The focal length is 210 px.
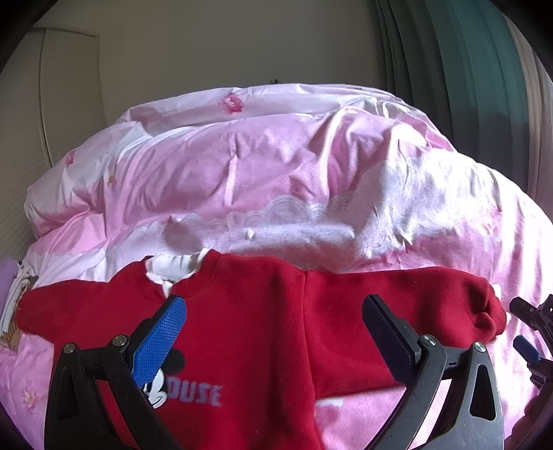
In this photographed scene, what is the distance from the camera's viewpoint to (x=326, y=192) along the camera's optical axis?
11.85 inches

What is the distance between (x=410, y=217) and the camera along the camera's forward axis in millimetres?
241

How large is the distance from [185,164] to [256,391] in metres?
0.388

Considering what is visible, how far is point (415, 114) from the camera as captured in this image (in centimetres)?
40.4

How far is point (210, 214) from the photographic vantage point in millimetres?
296

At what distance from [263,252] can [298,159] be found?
0.156 metres

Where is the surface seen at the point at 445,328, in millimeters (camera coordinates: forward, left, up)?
(156, -185, -100)

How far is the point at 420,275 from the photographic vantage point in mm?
213

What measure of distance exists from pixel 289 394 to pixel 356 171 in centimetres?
29.2

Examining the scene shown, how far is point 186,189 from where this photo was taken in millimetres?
354

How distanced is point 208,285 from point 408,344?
0.795ft

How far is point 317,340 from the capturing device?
187 mm

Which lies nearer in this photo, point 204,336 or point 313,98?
point 204,336

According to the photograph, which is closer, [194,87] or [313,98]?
[313,98]

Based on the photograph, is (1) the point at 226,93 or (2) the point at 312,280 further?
(1) the point at 226,93

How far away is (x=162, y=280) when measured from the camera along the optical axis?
280 mm

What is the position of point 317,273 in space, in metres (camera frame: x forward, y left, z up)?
(0.260, -0.055, -0.049)

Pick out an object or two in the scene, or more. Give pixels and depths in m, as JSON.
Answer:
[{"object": "small red sweatshirt", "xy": [263, 322], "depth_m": 0.207}, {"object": "pink bed cover", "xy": [242, 166], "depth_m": 0.340}]
